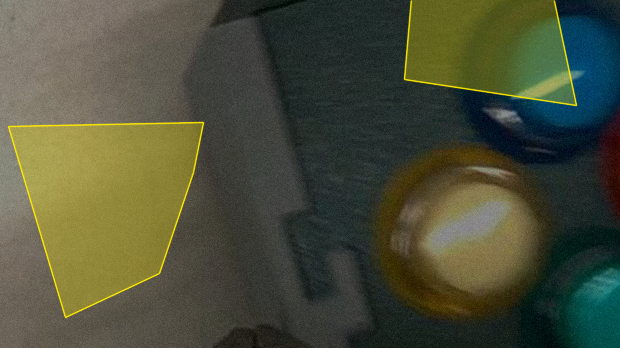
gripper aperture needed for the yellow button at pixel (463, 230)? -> 34mm.
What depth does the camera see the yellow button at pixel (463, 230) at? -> 136mm.
